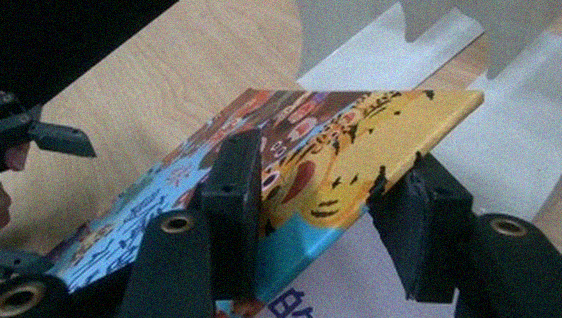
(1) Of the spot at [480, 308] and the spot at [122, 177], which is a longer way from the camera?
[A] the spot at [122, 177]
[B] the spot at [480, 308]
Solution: [A] the spot at [122, 177]
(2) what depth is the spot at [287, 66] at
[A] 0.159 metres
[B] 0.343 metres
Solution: [B] 0.343 metres
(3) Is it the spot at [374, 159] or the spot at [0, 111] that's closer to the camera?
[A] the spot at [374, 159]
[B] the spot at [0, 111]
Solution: [A] the spot at [374, 159]
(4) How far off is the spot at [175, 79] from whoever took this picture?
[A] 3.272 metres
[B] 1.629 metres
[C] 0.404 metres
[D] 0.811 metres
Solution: [C] 0.404 metres
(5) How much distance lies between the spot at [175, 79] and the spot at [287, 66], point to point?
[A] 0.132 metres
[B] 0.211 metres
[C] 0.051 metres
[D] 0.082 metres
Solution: [A] 0.132 metres
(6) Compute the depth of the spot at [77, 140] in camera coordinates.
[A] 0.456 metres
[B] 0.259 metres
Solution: [B] 0.259 metres
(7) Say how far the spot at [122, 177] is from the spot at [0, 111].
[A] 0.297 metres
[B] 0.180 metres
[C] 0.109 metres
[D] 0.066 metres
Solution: [C] 0.109 metres
